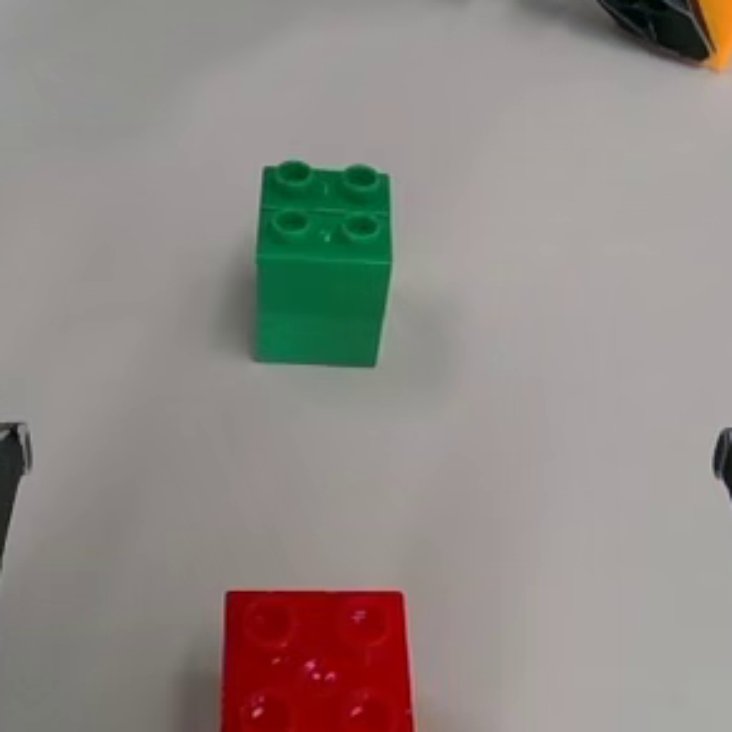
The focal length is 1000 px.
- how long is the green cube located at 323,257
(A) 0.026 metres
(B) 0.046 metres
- B
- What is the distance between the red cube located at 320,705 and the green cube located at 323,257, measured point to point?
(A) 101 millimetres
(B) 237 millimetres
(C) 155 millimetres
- A
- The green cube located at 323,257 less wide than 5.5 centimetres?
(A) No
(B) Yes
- B
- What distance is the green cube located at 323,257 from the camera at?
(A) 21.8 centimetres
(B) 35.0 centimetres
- A
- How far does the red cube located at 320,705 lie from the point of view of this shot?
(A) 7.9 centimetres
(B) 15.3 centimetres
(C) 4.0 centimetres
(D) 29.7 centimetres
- B
